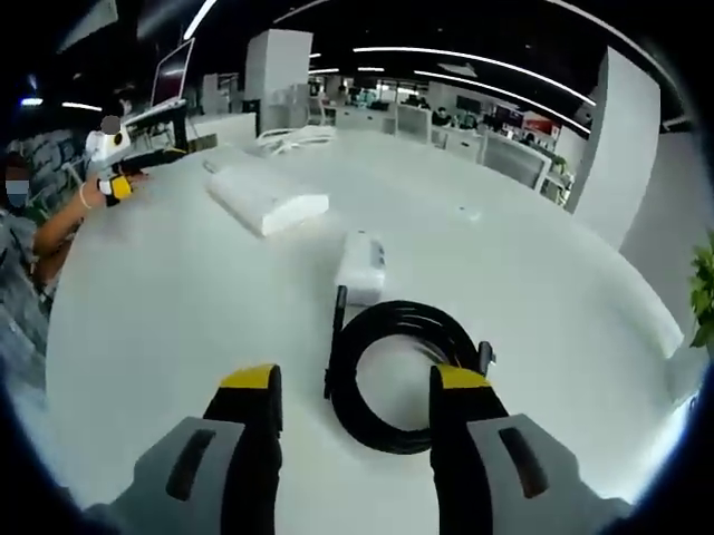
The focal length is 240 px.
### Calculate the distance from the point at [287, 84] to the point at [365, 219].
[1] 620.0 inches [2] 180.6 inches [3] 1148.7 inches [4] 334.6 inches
[2]

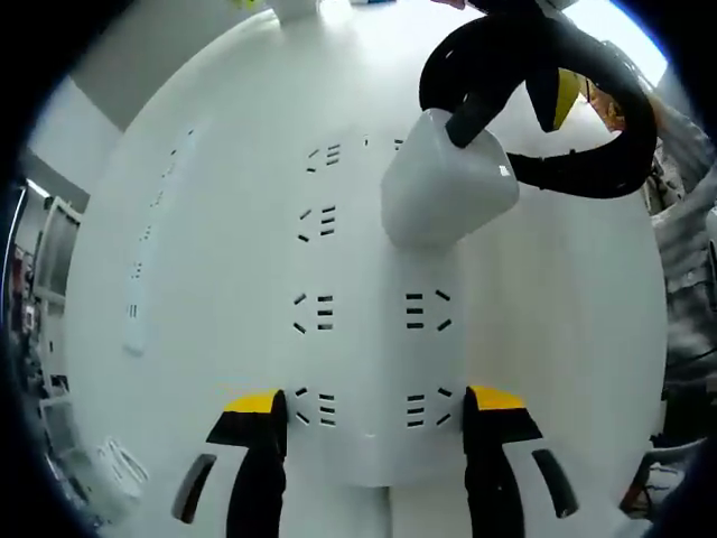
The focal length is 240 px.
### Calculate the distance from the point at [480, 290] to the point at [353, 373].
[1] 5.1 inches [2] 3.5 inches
[2]

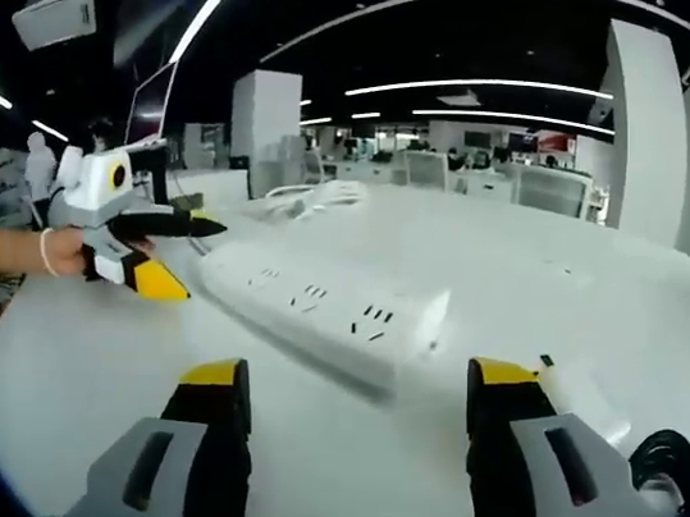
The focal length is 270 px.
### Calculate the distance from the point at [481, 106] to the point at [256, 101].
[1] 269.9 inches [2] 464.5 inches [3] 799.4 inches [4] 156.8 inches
[4]

